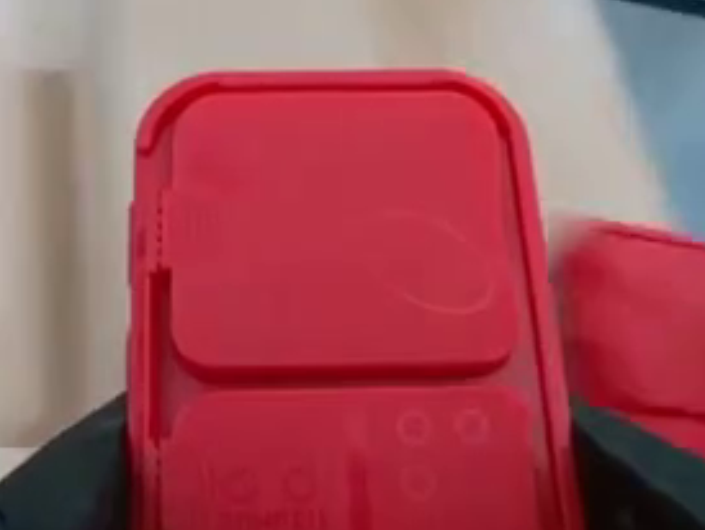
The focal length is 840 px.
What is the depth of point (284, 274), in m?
0.090
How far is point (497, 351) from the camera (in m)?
0.087
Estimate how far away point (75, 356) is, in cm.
34.8
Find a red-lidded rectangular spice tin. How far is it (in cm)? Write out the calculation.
Pixel: (353, 420)
Edges: (126, 362), (558, 355)
Size in pixels = √((558 − 126)² + (362 − 355)²) = 432 px
Actual size ≈ 4.6 cm
Distance from the camera = focal length × actual size / size in pixels = 840 × 4.6 / 432 = 8.9 cm
